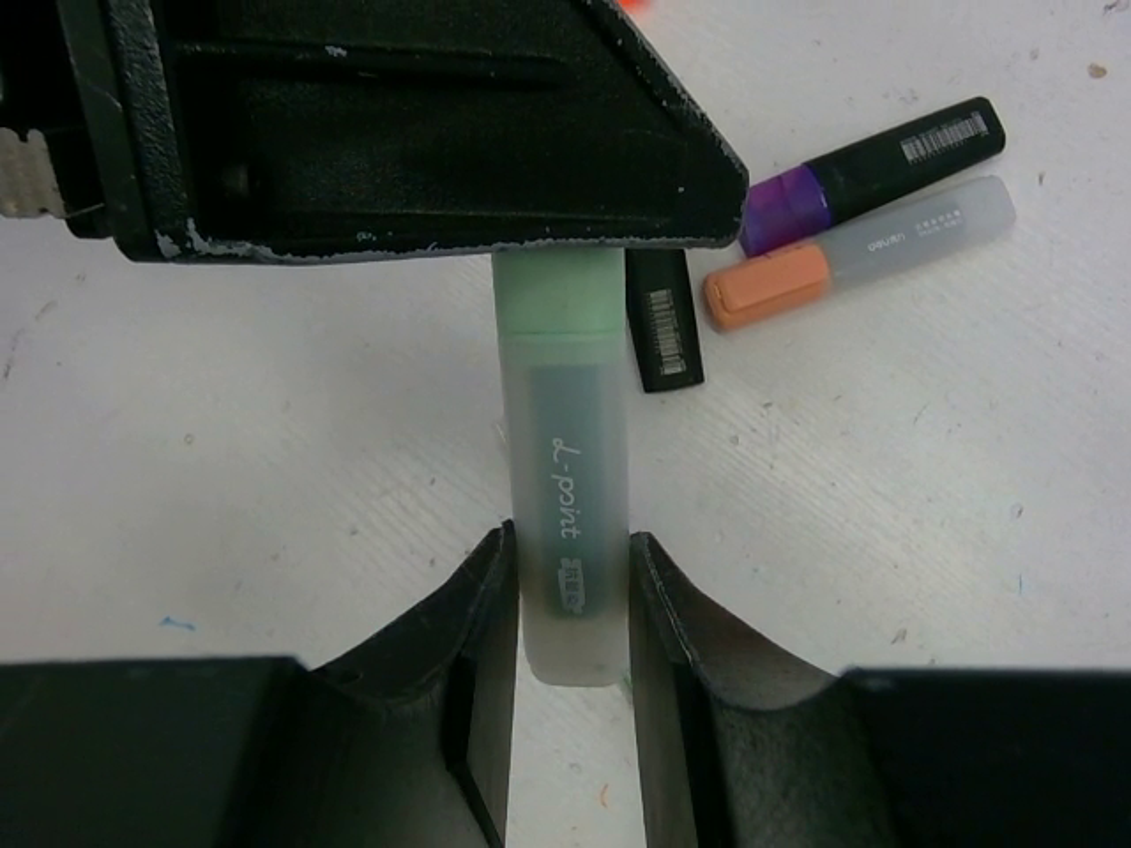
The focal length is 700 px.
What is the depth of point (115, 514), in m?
0.30
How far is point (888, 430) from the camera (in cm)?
26.8
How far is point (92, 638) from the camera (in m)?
0.30
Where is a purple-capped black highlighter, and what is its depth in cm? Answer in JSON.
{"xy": [873, 172], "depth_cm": 26.1}
